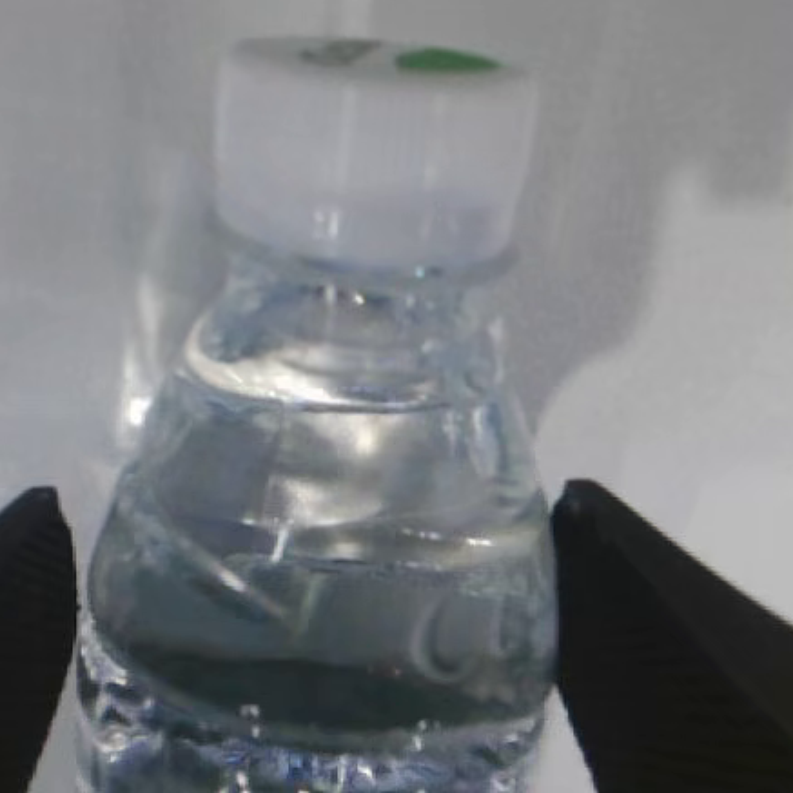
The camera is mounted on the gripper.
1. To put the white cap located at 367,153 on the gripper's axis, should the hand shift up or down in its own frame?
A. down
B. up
B.
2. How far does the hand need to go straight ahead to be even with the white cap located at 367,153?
1.2 centimeters
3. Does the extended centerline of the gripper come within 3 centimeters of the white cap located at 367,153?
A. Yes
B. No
B.
